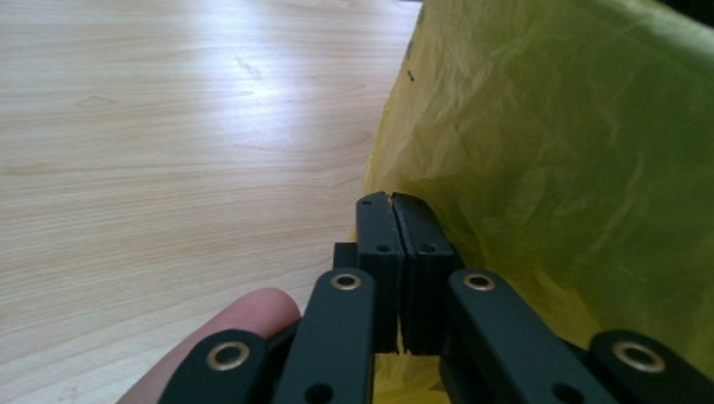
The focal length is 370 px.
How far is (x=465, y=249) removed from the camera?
10.0 cm

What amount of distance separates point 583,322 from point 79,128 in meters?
0.266

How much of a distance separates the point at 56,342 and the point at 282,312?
0.423 feet

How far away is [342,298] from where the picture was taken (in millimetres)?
67

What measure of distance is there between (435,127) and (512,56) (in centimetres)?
2.8

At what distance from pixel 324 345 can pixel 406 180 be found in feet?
0.250

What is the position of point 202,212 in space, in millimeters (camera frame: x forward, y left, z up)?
(199, 84, -6)

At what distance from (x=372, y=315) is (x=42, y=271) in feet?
0.567

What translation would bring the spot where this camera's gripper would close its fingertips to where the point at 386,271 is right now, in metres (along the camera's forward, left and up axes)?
(-0.033, 0.003, -0.008)

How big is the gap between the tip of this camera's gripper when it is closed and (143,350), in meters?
0.118

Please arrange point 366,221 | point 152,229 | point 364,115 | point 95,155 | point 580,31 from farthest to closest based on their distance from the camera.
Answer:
point 364,115 → point 95,155 → point 152,229 → point 366,221 → point 580,31

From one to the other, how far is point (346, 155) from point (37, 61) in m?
0.219

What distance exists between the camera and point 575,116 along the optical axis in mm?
70

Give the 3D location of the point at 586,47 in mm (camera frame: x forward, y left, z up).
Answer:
(67, -42, 28)

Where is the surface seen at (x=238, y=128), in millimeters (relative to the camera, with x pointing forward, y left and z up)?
(249, 81, 50)

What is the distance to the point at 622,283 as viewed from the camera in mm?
70

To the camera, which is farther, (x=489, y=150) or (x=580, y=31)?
(x=489, y=150)

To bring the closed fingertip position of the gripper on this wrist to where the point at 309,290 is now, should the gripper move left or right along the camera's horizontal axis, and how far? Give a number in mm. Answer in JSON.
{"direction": "left", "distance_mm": 34}

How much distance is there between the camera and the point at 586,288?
0.247 feet

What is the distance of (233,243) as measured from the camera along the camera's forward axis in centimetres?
19.2

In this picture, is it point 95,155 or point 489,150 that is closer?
point 489,150

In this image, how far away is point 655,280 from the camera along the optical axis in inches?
2.58

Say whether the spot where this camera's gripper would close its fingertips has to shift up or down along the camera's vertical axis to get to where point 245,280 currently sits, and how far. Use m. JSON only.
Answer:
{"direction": "down", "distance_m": 0.031}

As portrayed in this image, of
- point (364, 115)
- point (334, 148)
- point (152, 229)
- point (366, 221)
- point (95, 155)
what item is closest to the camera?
point (366, 221)

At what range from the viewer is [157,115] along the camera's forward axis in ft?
0.787

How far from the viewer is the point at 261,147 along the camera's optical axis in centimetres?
24.3

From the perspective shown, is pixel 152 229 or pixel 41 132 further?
pixel 41 132
